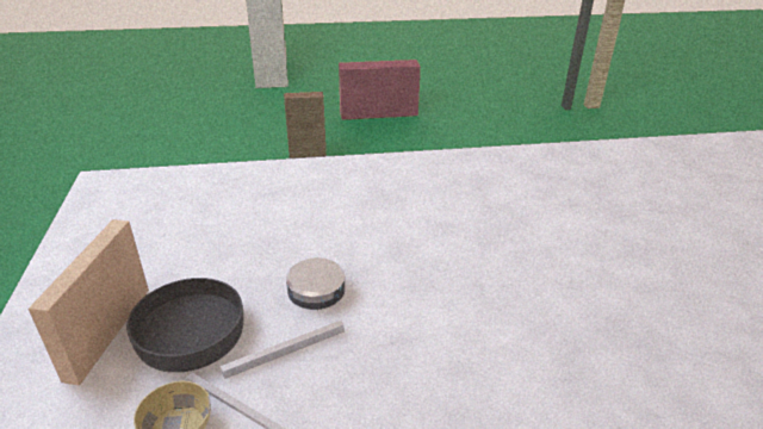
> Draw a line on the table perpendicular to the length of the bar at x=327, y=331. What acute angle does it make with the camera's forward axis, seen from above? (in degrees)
30
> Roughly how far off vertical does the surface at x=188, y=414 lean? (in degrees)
89
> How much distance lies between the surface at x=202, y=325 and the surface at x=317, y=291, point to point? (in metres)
0.163
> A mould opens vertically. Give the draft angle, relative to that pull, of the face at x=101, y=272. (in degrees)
0
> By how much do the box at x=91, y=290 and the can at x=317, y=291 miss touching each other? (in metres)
0.205
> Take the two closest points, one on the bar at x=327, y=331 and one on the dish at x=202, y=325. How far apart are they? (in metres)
0.020
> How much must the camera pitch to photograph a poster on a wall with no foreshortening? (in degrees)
34
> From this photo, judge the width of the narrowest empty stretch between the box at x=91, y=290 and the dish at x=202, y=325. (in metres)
0.021
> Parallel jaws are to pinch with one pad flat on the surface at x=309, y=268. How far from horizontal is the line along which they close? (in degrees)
90
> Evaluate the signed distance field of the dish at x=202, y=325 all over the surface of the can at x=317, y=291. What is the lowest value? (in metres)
0.067
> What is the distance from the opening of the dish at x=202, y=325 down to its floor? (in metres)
0.028
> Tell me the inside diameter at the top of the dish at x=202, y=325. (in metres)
0.142
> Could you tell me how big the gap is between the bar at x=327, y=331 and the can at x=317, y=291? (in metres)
0.040
